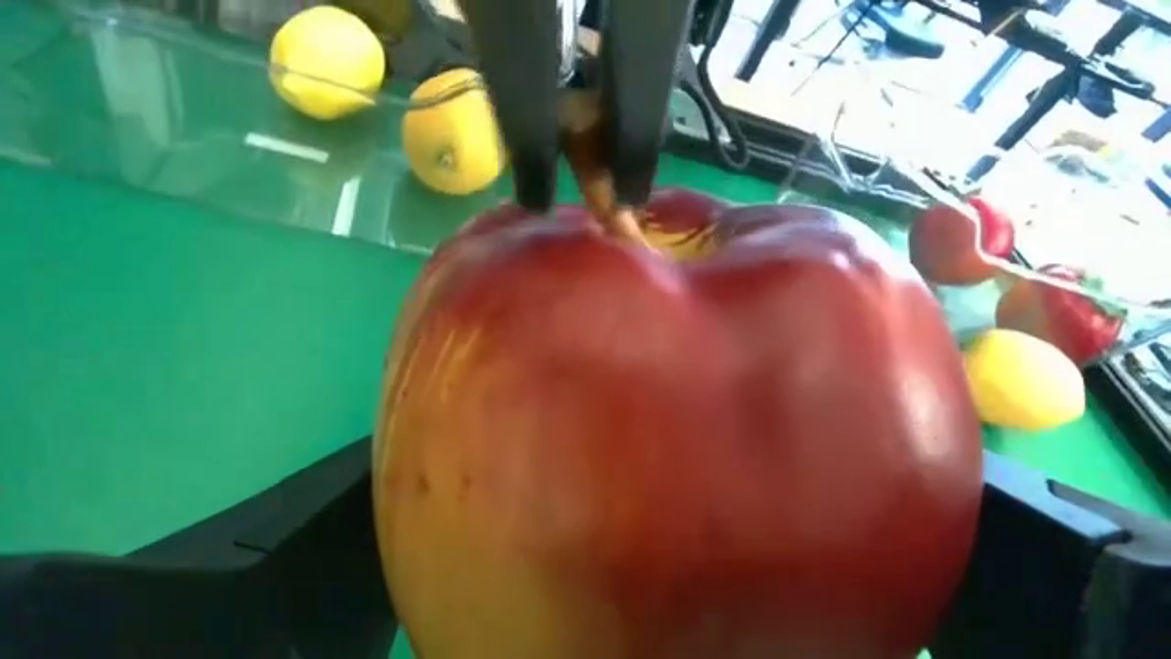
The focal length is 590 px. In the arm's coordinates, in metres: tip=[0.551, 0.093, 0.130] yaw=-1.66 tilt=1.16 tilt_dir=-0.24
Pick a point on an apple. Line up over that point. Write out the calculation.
Apple: pixel (677, 421)
Where the gripper would land: (656, 428)
Error right in the image ≈ -0.016 m, after correcting for the viewing angle (in raw pixels, the point is right of the landing spot)
Error up in the image ≈ -0.028 m
Image right, in the arm's axes = (cos(yaw), sin(yaw)) = (cos(-1.66), sin(-1.66)) = (-0.089, -0.996)
Image up, in the arm's axes = (-sin(yaw), cos(yaw)) = (0.996, -0.089)
Move = error right * image right + error up * image up = -0.016 * (-0.089, -0.996) + (-0.028) * (0.996, -0.089) = (-0.026, 0.018) m
New position = tip + move = (0.551, 0.093) + (-0.026, 0.018) = (0.525, 0.111) m
Length of the move = sqrt((-0.026)^2 + 0.018^2) = 0.032 m
Lined up before the move (within 0.02 m)? 0.032 >= 0.02, so no
